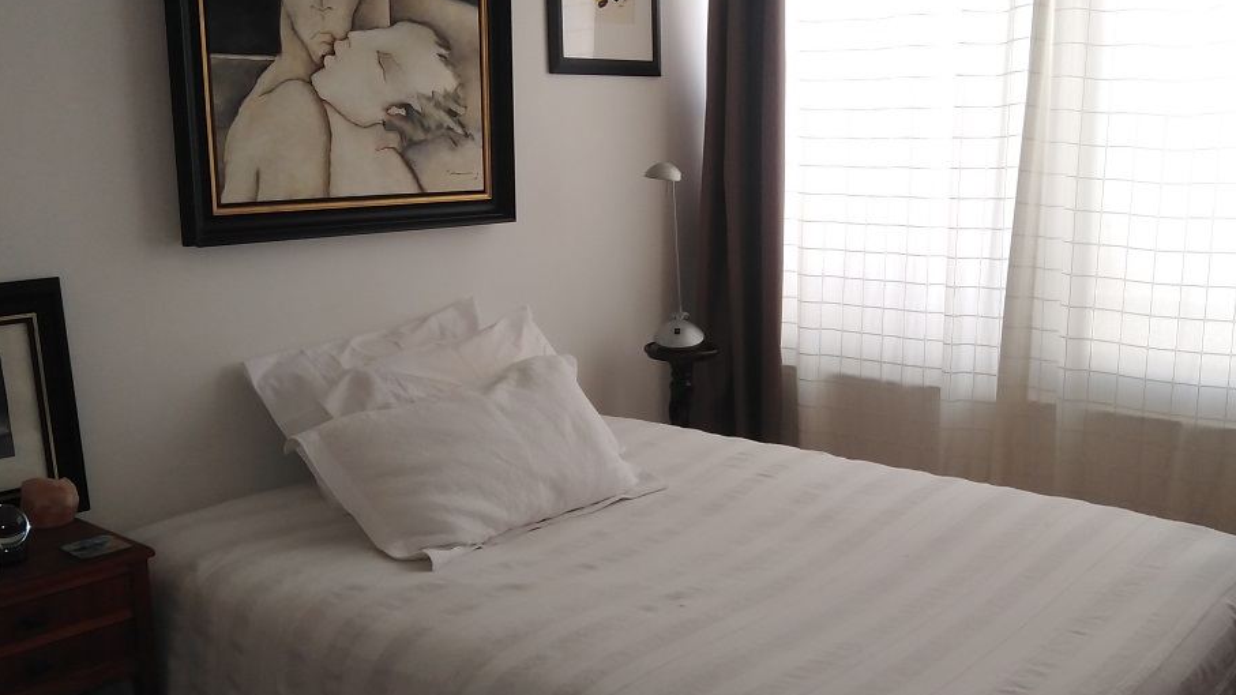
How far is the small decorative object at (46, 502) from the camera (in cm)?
248.7
